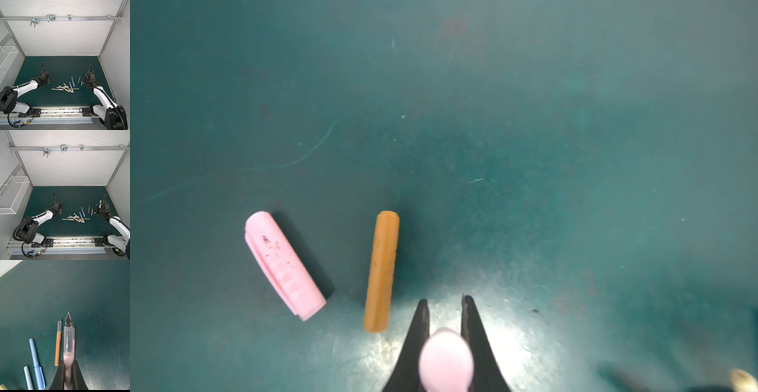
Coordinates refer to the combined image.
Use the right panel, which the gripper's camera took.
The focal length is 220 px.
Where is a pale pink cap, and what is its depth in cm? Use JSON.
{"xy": [446, 359], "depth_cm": 6.2}
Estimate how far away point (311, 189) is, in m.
0.132
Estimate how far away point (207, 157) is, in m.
0.126
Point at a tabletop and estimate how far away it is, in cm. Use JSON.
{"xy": [572, 136], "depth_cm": 15.9}
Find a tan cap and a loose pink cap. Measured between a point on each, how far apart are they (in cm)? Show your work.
Tan cap: at (381, 271), depth ≈ 11.8 cm
Loose pink cap: at (285, 266), depth ≈ 11.6 cm
Gap in the image plane ≈ 5.0 cm
Depth gap = 11.8 - 11.6 = 0.2 cm
Distance = sqrt(gap in the image plane^2 + depth gap^2) = sqrt(5.0^2 + 0.2^2) = 5.0 cm
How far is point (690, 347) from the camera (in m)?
0.157
